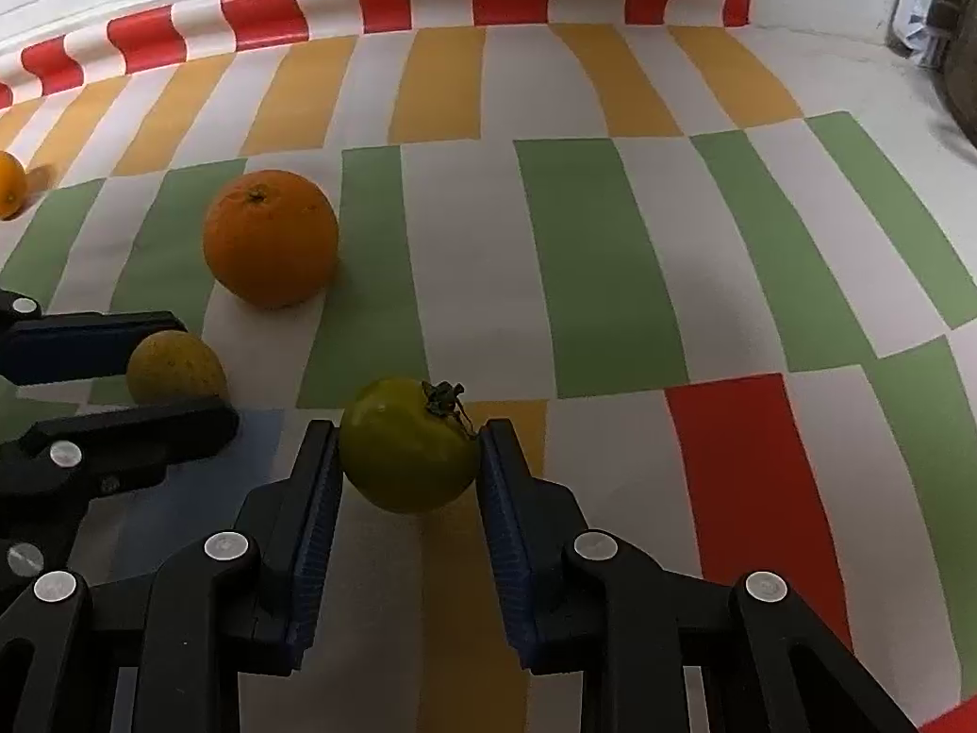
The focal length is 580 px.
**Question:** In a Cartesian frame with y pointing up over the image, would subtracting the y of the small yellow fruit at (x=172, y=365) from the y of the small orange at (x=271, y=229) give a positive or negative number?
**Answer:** positive

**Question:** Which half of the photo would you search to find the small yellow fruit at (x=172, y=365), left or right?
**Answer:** left

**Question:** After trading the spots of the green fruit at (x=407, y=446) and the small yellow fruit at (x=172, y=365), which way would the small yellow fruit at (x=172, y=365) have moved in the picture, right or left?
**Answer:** right

